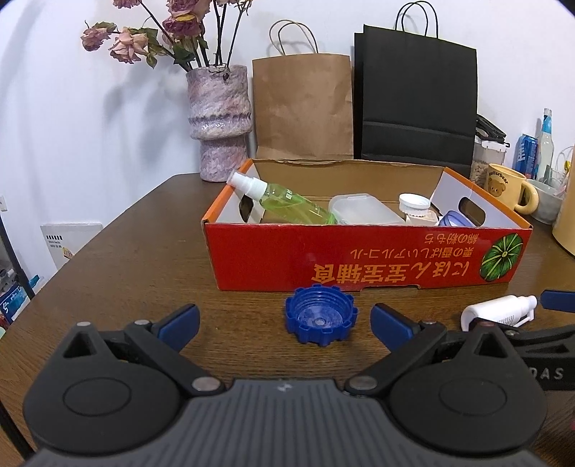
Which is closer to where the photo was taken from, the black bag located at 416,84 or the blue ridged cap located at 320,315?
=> blue ridged cap
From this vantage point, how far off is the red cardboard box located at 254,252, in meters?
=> 0.217
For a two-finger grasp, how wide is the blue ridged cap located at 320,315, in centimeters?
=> 5.2
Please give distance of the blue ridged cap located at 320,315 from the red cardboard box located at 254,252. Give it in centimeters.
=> 7.3
